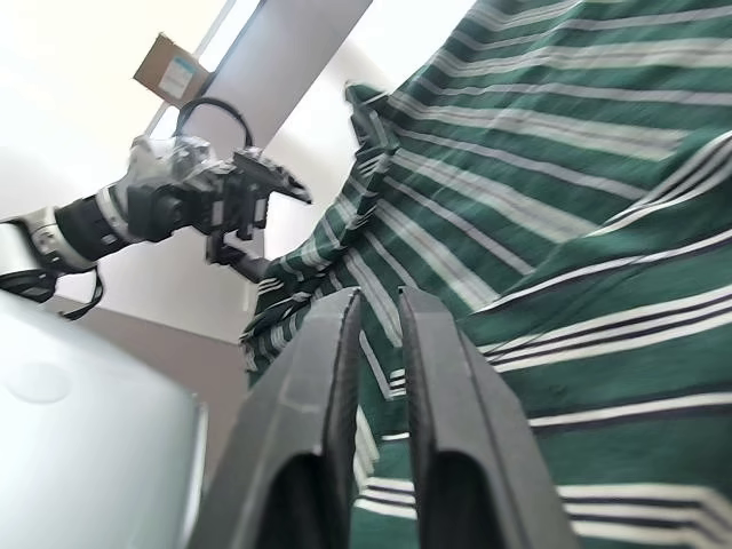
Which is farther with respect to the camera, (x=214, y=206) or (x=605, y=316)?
(x=214, y=206)

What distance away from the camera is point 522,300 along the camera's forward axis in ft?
0.430

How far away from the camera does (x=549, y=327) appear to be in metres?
0.120

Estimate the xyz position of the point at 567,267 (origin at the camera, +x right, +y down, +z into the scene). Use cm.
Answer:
(6.8, -0.7, 12.0)

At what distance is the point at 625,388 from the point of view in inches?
3.84

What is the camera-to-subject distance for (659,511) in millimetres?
80

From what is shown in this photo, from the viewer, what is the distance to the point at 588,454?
0.096 meters

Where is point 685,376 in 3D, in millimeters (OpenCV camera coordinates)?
(81, 23, 89)

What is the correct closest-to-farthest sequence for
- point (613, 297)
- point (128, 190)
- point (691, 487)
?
point (691, 487) < point (613, 297) < point (128, 190)

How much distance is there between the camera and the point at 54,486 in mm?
131

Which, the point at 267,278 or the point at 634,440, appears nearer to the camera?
the point at 634,440

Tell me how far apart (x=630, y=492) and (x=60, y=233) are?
42.9 cm

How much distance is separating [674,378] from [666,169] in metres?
0.073

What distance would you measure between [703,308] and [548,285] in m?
0.041

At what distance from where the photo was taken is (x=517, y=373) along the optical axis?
12.0 centimetres

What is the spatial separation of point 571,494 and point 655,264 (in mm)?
71

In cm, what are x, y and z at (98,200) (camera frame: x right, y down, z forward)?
(-24.6, -7.9, 31.5)

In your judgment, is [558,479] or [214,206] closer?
[558,479]

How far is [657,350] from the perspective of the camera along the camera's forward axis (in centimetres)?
9.6

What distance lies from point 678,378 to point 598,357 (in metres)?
0.019

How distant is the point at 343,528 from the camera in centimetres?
6.3

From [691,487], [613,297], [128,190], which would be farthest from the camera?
[128,190]
